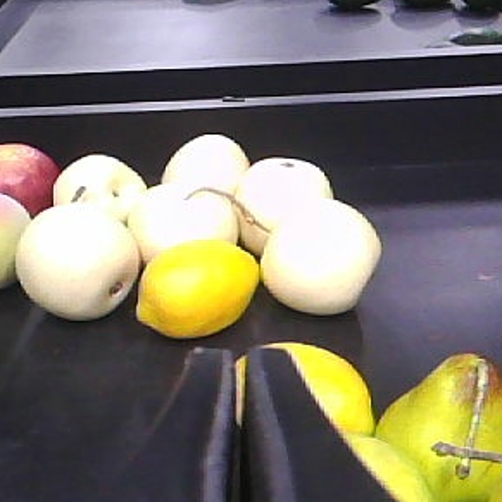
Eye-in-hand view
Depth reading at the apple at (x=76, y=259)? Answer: 58.5 cm
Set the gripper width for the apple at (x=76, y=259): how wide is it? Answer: 8.4 cm
